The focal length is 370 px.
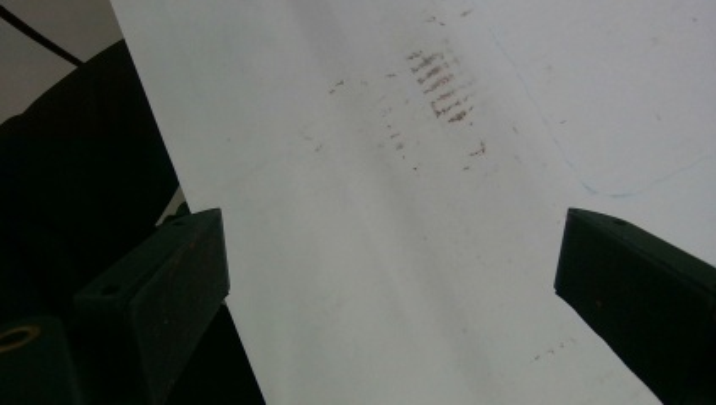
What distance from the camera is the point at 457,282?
290 mm

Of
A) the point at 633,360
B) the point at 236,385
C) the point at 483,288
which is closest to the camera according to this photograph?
the point at 633,360

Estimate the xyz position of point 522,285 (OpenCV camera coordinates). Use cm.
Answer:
(12.8, 6.5, 28.6)

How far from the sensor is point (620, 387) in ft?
0.891

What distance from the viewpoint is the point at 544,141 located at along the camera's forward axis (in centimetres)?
29.9

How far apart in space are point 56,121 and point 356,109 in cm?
38.1

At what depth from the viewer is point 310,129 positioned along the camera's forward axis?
31.5cm

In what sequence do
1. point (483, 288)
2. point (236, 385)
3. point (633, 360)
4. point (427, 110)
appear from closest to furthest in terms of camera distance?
1. point (633, 360)
2. point (483, 288)
3. point (427, 110)
4. point (236, 385)

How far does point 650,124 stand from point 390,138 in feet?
0.689

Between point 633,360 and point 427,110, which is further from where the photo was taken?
point 427,110

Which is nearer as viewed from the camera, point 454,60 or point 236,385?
point 454,60

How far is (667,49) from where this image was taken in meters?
0.301

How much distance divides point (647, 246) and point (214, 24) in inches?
14.44

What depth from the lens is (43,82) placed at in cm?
105.7

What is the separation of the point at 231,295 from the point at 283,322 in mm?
49

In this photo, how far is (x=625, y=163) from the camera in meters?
0.292

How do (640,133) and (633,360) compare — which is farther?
(640,133)

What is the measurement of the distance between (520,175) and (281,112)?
0.678 ft

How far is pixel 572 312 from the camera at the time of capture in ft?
0.922

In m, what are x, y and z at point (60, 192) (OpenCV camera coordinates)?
(-0.342, -0.012, 0.419)

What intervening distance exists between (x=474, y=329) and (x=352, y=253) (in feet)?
0.366

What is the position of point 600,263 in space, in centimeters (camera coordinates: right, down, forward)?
(5.5, 1.4, 8.3)

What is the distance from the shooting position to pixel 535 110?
303 millimetres
